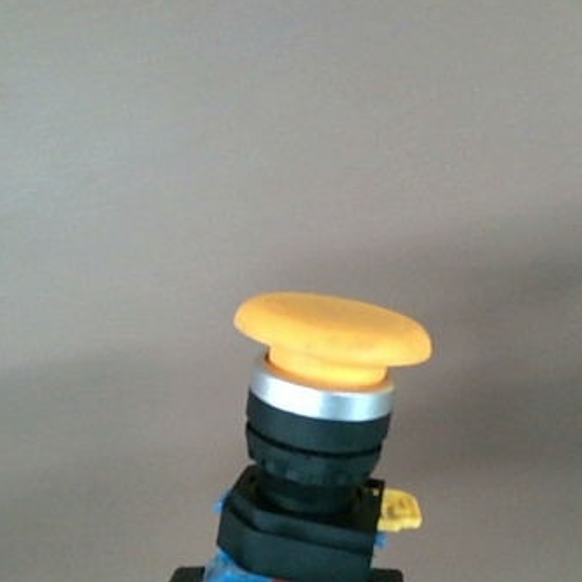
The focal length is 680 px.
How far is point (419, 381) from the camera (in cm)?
29.4
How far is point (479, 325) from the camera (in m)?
0.289
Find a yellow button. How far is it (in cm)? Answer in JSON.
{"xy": [328, 340], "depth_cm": 13.2}
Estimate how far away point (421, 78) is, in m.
0.265
